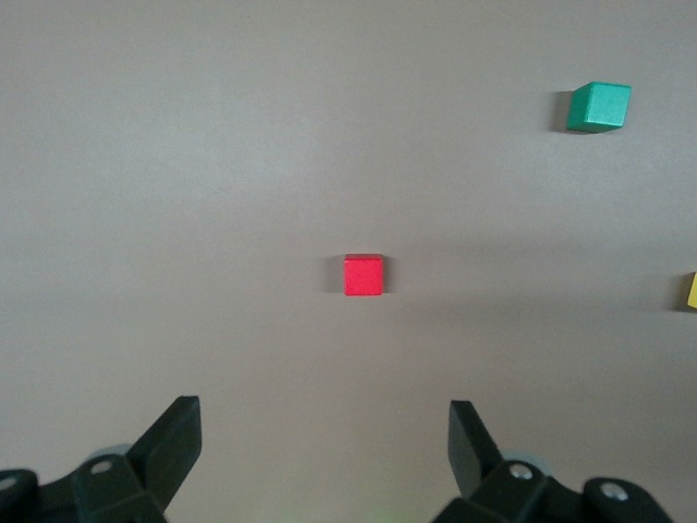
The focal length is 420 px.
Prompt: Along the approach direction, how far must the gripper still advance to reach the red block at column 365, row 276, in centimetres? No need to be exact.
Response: 40

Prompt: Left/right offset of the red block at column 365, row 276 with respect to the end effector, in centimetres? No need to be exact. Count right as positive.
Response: 3

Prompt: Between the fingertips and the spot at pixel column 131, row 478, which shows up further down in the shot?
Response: the spot at pixel column 131, row 478

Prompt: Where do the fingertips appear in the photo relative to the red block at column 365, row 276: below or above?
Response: below

